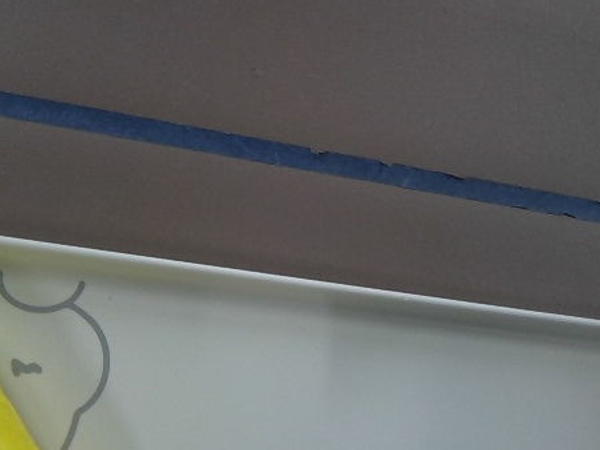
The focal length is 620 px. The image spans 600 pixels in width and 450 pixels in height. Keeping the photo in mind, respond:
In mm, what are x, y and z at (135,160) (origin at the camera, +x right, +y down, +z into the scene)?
(-65, -26, 244)

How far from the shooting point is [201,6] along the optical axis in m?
0.259

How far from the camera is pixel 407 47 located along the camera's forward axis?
27.6 cm

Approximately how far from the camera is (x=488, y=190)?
27.5 cm

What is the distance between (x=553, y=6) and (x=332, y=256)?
0.163 meters

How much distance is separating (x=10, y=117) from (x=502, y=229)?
0.680 feet

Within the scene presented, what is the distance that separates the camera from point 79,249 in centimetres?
22.5

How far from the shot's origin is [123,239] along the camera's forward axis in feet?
0.781

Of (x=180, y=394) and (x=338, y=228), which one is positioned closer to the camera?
(x=180, y=394)

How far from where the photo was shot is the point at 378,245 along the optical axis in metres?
0.260

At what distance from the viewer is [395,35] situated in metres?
0.276

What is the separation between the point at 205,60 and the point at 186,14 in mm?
21

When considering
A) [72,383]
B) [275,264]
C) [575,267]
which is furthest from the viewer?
[575,267]

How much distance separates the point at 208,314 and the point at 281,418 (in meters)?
0.049

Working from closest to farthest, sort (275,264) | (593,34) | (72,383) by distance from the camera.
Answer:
1. (72,383)
2. (275,264)
3. (593,34)

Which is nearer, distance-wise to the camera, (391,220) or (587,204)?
(391,220)

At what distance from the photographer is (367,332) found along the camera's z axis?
252 millimetres

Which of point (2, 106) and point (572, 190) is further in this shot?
point (572, 190)

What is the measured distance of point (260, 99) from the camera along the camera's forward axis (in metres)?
0.258

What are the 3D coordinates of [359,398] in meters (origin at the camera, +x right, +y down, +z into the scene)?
(0.024, 0.069, 0.248)

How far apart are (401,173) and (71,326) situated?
0.478 feet

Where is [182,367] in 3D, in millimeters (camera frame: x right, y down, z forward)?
(-44, 54, 235)

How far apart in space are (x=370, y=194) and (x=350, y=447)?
0.334 feet
